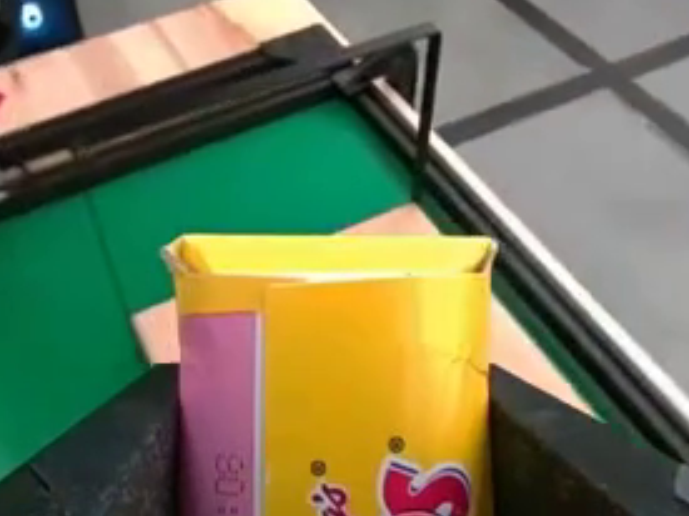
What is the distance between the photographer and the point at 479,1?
7.237 feet

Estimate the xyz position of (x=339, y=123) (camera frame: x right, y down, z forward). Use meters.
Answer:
(-0.006, -0.106, 0.652)

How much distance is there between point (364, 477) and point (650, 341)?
151.9cm

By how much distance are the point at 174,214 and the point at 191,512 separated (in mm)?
513

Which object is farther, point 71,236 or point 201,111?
point 201,111

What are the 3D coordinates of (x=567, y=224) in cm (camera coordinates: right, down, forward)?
(44.3, -6.7, 168.8)

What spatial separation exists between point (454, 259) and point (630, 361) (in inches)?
17.03

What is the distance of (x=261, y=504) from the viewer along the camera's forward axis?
0.283ft

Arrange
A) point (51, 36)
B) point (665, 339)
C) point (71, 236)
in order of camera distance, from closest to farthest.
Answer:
point (71, 236) < point (665, 339) < point (51, 36)

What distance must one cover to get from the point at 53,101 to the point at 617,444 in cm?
66.8

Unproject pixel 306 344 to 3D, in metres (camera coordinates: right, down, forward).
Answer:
(-0.004, 0.009, 0.085)

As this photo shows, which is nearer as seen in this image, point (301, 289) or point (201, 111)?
point (301, 289)

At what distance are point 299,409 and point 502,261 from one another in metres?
0.471

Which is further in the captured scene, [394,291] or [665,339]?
[665,339]

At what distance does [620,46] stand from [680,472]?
2165 millimetres

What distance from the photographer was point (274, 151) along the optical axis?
63.0 centimetres

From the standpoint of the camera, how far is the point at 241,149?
632 millimetres

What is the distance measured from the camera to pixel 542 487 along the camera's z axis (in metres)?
0.083

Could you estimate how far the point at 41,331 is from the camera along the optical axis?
518mm

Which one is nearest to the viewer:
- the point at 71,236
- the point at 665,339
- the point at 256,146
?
the point at 71,236

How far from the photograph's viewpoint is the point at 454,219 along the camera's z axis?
0.580 m

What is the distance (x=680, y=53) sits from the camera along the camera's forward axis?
6.718ft

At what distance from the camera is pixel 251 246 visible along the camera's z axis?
3.59 inches
